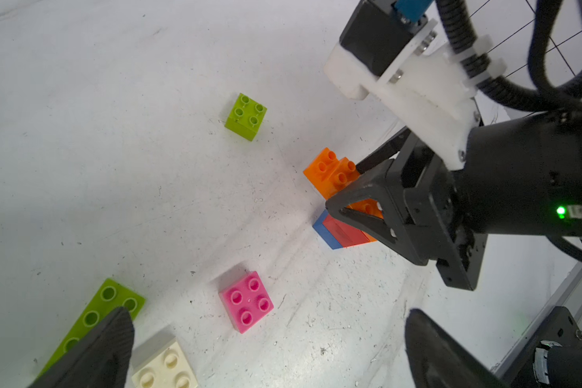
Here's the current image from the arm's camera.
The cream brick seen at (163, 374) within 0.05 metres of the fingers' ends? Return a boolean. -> false
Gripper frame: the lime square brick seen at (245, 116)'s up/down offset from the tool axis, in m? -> up 0.016 metres
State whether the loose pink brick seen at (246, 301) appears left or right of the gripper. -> left
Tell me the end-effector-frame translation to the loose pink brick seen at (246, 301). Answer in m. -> left 0.019 metres, down 0.089 metres, forward 0.078 metres
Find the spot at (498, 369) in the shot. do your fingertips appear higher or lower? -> higher
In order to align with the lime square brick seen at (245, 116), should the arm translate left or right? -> left
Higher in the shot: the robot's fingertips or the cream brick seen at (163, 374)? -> the robot's fingertips
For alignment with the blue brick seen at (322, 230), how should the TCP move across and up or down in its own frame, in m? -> right 0.050 metres, down 0.078 metres
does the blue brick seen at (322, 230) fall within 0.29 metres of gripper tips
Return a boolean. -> true
